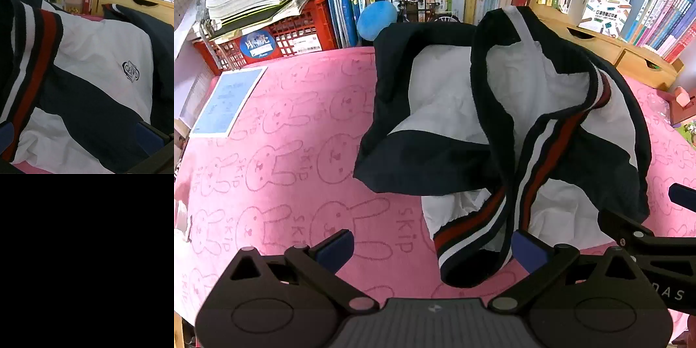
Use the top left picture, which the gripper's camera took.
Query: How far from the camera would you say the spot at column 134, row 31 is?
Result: ~31.0cm
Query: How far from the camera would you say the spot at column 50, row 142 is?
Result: ~25.5cm
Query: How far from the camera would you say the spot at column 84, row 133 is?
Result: ~22.8cm
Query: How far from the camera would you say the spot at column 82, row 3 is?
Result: ~43.6cm
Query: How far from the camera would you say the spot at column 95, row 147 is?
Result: ~22.8cm
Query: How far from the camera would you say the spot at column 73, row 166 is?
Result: ~23.8cm
